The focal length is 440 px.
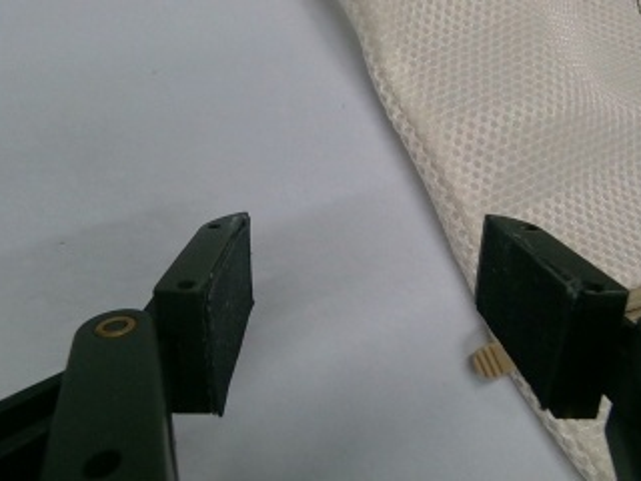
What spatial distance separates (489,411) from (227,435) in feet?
0.29

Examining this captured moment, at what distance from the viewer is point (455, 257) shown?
0.535ft

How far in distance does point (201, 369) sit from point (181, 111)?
108 millimetres

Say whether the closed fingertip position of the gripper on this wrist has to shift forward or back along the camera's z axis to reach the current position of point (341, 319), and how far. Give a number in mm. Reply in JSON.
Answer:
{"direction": "forward", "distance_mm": 32}

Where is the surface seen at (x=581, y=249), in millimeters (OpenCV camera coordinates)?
(109, 4, 179)

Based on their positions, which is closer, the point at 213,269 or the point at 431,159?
the point at 213,269

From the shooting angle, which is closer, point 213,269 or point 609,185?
point 213,269

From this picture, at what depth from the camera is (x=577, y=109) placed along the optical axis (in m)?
0.21

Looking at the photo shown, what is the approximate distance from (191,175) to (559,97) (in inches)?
6.84

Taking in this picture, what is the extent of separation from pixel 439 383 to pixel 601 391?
7.4 cm

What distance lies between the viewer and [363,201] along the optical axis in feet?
0.53

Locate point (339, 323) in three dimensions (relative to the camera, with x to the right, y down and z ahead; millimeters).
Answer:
(6, 27, 143)

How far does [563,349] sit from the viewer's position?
0.241ft

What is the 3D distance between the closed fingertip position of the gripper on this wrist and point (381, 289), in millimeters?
44

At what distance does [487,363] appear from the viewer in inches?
5.92

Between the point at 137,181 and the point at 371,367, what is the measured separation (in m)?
0.10

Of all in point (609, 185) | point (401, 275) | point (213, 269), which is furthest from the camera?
point (609, 185)

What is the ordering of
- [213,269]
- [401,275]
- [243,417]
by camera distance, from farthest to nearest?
[401,275] > [243,417] > [213,269]

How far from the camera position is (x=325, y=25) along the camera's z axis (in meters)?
0.19

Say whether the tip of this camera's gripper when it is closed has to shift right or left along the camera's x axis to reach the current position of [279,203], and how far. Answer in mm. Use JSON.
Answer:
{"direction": "left", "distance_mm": 25}

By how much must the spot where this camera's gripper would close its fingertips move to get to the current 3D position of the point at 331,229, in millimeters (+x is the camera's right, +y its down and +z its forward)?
(-7, -6, 42)

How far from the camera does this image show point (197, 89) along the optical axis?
0.16 m

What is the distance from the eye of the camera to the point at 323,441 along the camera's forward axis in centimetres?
13.0

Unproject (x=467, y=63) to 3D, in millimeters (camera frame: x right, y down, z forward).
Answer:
(66, -80, 195)

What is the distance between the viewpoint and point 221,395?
0.08 meters

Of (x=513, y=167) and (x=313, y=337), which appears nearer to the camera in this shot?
(x=313, y=337)

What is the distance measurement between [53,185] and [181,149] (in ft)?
0.13
